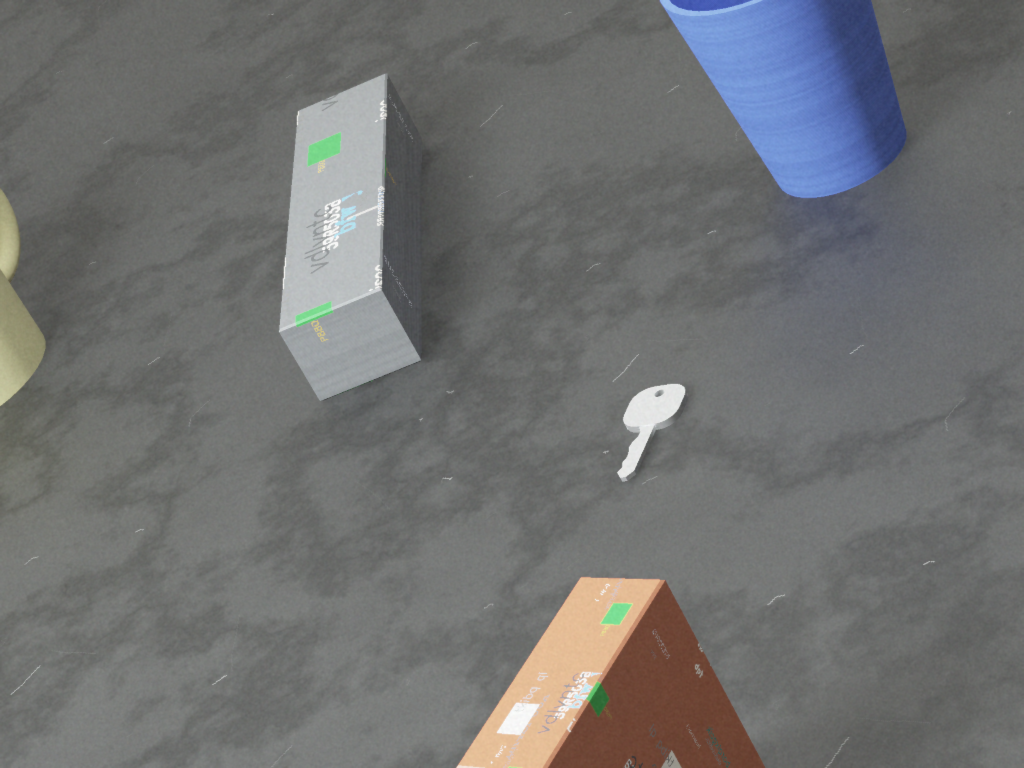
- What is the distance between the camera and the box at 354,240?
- The box at 354,240 is at a depth of 43.3 inches.
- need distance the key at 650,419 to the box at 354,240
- The straight-line distance between the key at 650,419 and the box at 354,240 is 7.3 inches.
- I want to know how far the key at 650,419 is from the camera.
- As far as I can tell, the key at 650,419 is 38.1 inches from the camera.
